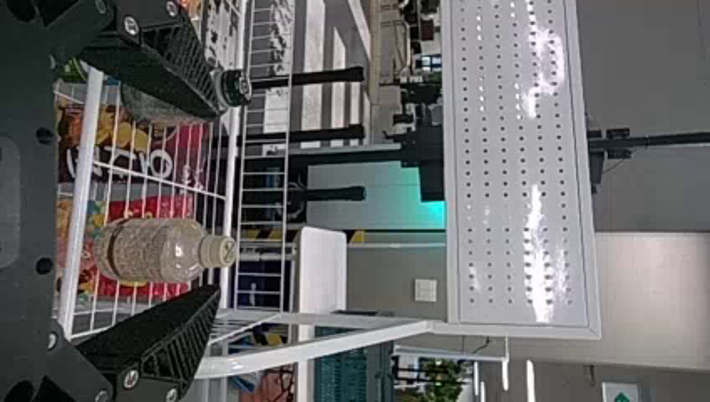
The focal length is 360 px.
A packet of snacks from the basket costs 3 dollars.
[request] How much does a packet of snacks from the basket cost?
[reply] It costs 3 dollars.
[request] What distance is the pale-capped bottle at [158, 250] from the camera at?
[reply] 31cm.
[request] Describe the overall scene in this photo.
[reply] The view is turned sideways and shows black gripper jaws near a white wire basket holding bottles and colourful packets. A white panel dotted with small holes stands out beside it. Behind are grey walls and some dark equipment in an indoor space.
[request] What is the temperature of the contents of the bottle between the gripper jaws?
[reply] Can't tell from the photo.
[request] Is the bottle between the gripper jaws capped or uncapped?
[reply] It is capped.
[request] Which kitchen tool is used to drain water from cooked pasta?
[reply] A colander
